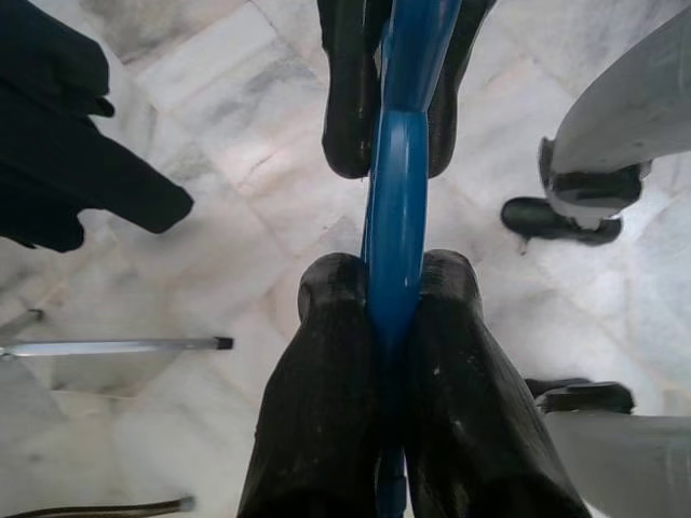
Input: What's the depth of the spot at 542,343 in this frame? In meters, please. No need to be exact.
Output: about 0.72 meters
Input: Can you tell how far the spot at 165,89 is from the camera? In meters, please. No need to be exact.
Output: about 0.93 meters
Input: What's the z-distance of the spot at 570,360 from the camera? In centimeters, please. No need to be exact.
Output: about 71 centimeters
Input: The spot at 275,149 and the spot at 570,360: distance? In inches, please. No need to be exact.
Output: about 26 inches
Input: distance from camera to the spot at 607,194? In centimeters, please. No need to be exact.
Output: about 39 centimeters
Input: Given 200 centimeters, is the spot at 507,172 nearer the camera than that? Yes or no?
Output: yes
